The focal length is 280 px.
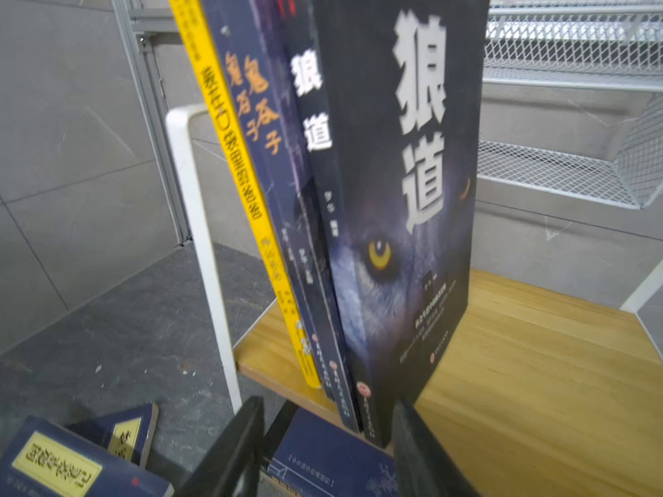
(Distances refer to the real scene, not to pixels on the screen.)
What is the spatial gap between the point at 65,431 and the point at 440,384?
40.6cm

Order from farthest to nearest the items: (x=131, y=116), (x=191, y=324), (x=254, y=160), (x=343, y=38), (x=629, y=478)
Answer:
(x=131, y=116) → (x=191, y=324) → (x=629, y=478) → (x=254, y=160) → (x=343, y=38)

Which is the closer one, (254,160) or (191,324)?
(254,160)

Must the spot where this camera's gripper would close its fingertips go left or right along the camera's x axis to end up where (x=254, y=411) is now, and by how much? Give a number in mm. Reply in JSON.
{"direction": "left", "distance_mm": 20}

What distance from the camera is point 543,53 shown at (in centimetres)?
29.9

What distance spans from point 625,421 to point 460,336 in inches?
3.93

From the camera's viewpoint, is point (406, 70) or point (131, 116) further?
point (131, 116)

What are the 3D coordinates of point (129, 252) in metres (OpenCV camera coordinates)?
(-0.468, 0.009, 0.637)

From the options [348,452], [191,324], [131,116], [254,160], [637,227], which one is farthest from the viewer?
[131,116]

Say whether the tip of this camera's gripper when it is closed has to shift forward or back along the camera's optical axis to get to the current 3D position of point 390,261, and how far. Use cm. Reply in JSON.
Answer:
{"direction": "forward", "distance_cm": 4.5}

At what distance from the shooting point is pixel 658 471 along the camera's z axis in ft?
0.51

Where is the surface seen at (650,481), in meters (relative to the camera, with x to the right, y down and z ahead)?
(0.171, 0.117, 0.152)

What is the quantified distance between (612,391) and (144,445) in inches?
17.62

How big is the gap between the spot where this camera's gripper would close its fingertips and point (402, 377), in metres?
0.08

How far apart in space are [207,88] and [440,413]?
8.10 inches

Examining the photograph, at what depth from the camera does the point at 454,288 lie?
212mm

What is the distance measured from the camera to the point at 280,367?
19.3 centimetres

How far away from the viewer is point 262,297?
54.5 cm

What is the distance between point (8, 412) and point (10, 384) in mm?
47

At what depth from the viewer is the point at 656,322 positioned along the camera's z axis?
37.7 cm

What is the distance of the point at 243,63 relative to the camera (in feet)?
0.32

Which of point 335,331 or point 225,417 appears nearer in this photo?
point 335,331

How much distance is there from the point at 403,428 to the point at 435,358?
12.4 cm

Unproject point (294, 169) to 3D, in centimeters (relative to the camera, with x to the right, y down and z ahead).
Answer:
(-1.4, -2.8, 10.5)

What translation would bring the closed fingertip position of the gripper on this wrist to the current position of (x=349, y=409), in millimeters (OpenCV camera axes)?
(12, 33, 60)

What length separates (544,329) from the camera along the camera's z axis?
23.4 cm

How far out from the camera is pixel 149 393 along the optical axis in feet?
1.26
